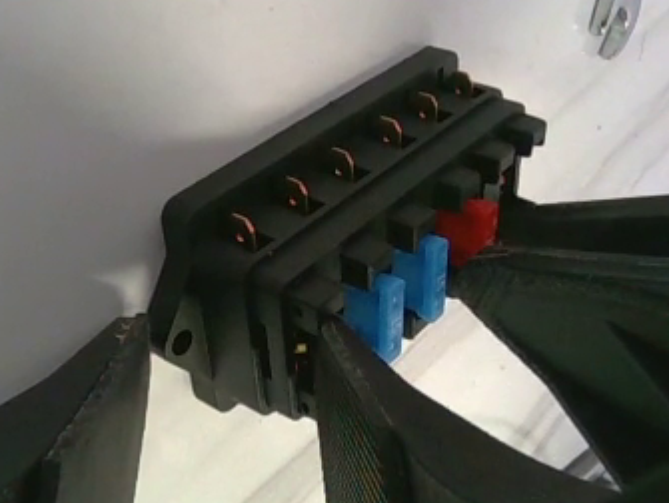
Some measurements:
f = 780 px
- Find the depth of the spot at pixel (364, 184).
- Maybe 0.159m.
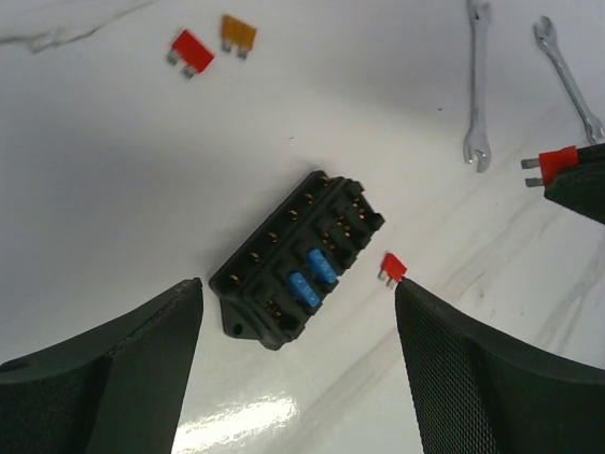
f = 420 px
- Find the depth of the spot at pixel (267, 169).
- Maybe 0.235m.
